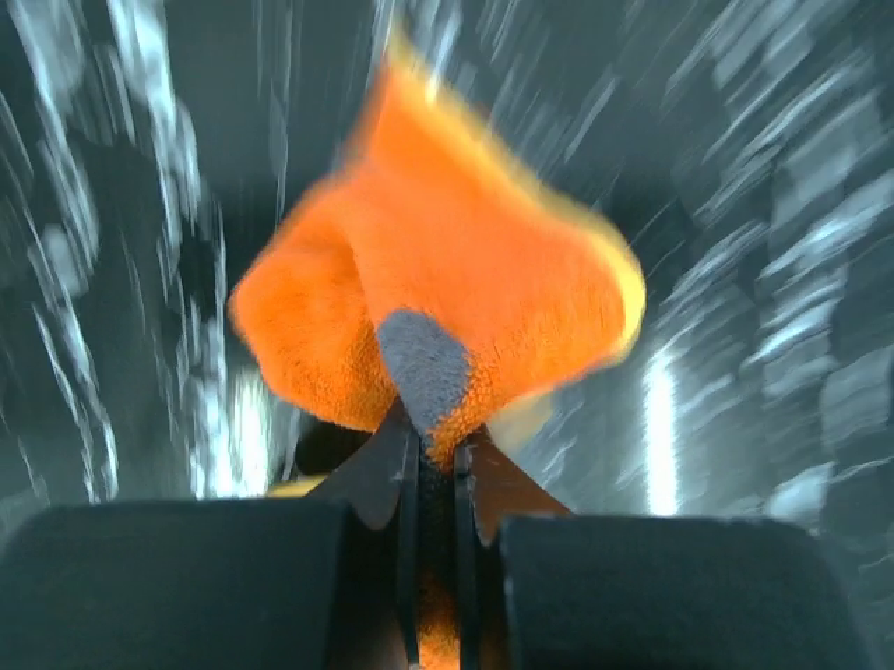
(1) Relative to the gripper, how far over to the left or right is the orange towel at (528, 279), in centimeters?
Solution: About 2.2 centimetres right, I think.
